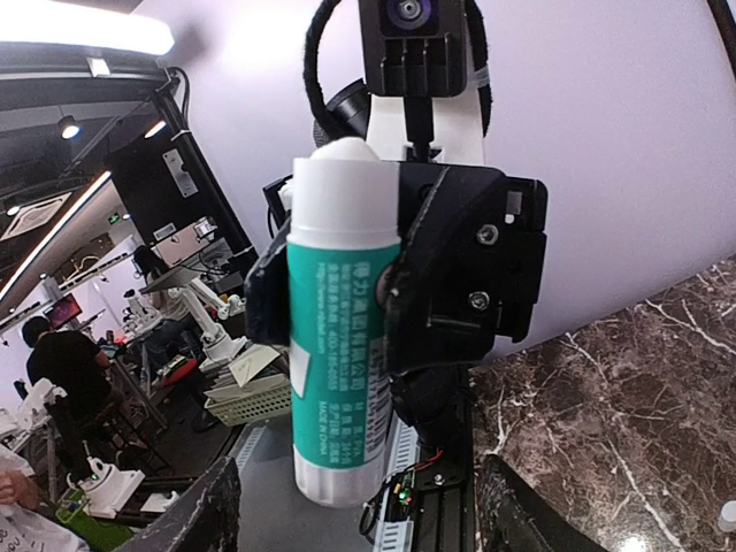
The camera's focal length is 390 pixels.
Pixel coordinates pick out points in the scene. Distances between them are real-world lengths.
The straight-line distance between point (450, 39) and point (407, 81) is 21 millimeters.
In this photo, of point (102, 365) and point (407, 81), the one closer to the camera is point (407, 81).
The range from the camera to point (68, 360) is 1993 millimeters.
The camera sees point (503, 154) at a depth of 576 millimeters.
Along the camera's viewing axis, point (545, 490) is 378 millimeters out.
